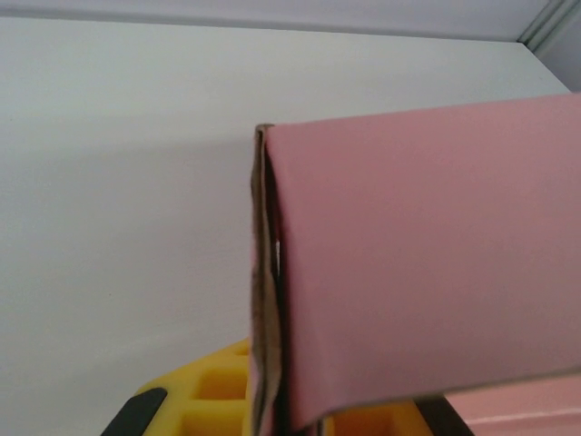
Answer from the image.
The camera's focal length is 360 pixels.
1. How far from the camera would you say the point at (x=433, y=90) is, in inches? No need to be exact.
18 inches
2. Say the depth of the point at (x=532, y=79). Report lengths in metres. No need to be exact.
0.54 metres
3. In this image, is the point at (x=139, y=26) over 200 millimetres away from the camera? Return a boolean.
True
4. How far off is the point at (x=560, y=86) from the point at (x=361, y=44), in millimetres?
344 millimetres
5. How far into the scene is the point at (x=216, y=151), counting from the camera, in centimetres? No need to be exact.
30 centimetres
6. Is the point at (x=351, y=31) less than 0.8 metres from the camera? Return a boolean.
True
